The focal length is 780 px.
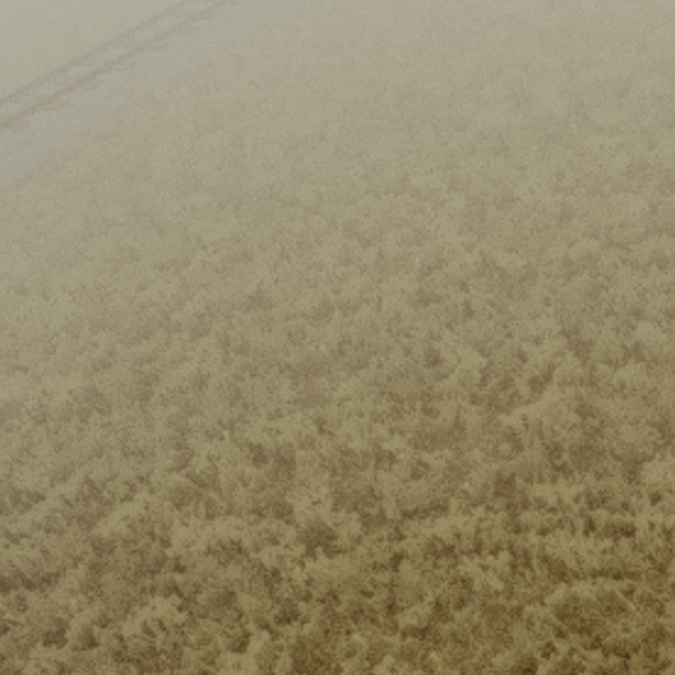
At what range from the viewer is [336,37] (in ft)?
63.5

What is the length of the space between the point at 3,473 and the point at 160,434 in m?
1.98

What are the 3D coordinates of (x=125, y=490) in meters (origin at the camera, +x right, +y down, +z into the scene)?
(-2.42, 1.76, 9.93)

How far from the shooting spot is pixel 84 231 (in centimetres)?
1544

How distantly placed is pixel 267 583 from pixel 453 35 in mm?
13758

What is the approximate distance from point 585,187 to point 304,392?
18.2 feet

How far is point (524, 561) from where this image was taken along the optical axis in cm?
795

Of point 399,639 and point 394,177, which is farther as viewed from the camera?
point 394,177

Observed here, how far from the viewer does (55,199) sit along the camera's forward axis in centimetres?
1664

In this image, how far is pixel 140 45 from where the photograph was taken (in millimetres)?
20912

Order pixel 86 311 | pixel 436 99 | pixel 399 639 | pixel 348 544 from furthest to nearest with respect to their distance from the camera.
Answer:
pixel 436 99 > pixel 86 311 > pixel 348 544 > pixel 399 639

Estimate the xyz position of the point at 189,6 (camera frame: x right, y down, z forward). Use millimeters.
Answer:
(-4252, -9914, 23310)

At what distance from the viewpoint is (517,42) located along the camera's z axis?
16.3 meters

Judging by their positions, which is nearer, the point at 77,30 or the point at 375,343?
the point at 375,343

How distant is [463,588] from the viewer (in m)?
7.97

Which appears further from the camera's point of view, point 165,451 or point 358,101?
point 358,101

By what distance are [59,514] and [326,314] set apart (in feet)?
14.2

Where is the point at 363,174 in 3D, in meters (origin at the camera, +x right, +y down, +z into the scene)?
(0.56, -3.10, 14.56)

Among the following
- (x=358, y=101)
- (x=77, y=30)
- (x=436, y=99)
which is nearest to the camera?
(x=436, y=99)

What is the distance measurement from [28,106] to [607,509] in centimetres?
1706

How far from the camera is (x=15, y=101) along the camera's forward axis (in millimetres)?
20653

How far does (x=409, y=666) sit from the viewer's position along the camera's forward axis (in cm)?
760

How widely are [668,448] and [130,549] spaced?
593 centimetres
